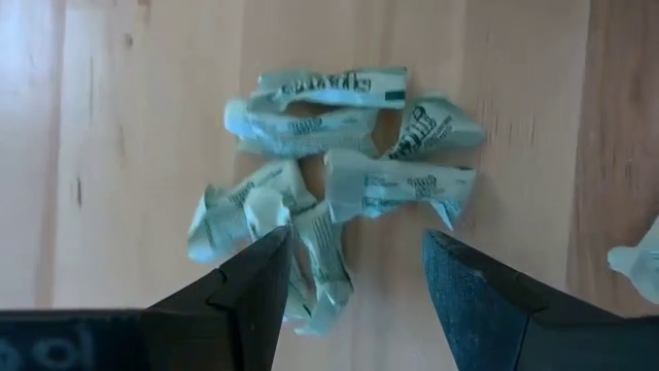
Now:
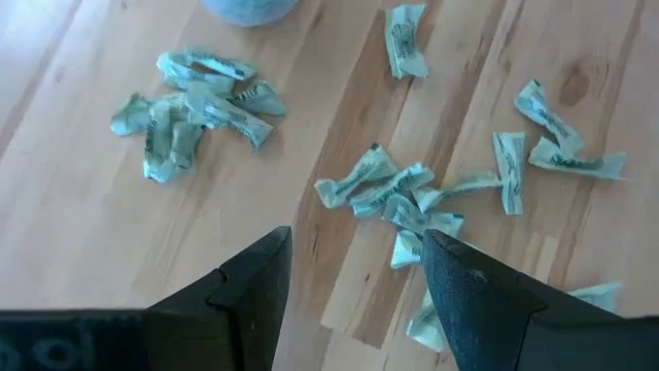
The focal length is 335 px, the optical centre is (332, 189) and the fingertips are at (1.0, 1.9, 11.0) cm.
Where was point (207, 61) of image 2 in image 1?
[317, 93]
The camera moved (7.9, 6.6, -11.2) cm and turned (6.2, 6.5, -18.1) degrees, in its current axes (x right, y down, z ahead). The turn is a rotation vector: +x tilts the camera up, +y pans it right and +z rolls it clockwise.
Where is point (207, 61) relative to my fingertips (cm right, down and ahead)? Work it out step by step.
In image 1: (317, 93)
Lens distortion: small
Without the rotation = (317, 93) rotated by (-6.2, -6.5, 18.1) degrees = (305, 124)
Disparity in x = 305 - 207 = 98 px
Pixels from centre = 305 - 332 = -27 px
Depth = (focal length × move right - pixels from centre × move ahead) / disparity = (335 × 7.9 - (-27) × (-11.2)) / 98 = (2646.5 - 302.4) / 98 = 2344.1 / 98 = 23.9 cm
Right of the camera = (x - centre x) × depth / focal length = (207 - 332) × 23.9 / 335 = -8.9 cm
Down from the camera = (y - centre y) × depth / focal length = (61 - 189) × 23.9 / 335 = -9.1 cm
Offset = (right, down, depth) - fingertips = (-8.9, -9.1, 23.9) - (1.0, 1.9, 11.0) = (-9.9, -11.0, 12.9) cm
Is that point where the fingertips would close? no
